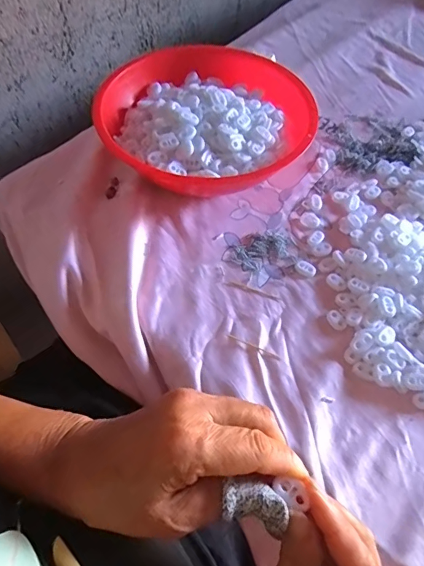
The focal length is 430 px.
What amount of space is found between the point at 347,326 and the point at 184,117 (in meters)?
0.281

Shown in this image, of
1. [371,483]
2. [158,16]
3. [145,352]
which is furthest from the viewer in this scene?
[158,16]

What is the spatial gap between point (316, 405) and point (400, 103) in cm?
48.4

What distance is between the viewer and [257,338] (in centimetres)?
41.5

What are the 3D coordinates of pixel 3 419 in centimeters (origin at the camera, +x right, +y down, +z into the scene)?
(-12.7, 8.3, 26.0)

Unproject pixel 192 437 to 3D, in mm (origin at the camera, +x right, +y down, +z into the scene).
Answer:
(-10, 78, 216)

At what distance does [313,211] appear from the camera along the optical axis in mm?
508

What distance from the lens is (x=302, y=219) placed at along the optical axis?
0.501 m

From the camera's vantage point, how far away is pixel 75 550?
0.234m

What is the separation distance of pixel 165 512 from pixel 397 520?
209mm

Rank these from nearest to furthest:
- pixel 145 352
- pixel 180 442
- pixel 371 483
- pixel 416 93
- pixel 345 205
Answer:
pixel 180 442 < pixel 371 483 < pixel 145 352 < pixel 345 205 < pixel 416 93

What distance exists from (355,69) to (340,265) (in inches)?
15.20

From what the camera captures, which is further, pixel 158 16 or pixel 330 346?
pixel 158 16

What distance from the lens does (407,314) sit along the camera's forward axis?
42.3 centimetres

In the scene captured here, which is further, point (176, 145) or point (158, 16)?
point (158, 16)

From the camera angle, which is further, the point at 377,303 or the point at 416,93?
the point at 416,93

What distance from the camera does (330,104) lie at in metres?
0.624

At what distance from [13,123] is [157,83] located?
0.288 m

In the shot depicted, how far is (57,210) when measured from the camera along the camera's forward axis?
49.1 centimetres

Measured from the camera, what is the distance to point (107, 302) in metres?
0.426

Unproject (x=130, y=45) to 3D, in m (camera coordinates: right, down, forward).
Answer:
(-0.147, -0.429, 0.776)

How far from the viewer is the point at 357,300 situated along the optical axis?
0.436 m

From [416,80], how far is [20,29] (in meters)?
0.599
